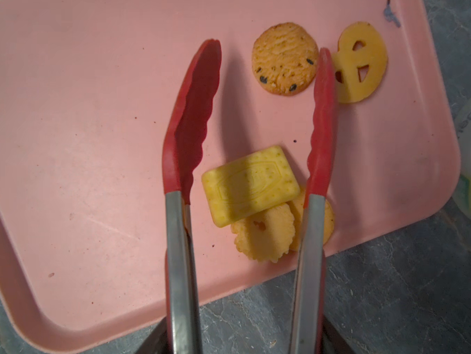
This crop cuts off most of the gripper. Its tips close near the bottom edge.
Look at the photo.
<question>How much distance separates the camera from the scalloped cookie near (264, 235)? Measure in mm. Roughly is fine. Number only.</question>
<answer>147</answer>
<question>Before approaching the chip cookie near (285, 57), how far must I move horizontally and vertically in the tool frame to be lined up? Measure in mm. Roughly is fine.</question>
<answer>right by 24, up by 97</answer>
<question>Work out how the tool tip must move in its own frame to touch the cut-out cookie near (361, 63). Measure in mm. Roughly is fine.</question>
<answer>right by 73, up by 94, forward by 109</answer>
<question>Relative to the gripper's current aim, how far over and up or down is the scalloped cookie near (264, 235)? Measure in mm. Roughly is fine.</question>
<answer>right by 11, up by 4</answer>
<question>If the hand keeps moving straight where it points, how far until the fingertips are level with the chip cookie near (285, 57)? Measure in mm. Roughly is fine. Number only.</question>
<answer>106</answer>
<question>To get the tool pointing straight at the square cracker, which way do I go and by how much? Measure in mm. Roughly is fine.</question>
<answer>right by 1, up by 31</answer>
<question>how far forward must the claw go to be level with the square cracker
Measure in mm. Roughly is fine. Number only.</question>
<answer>69</answer>
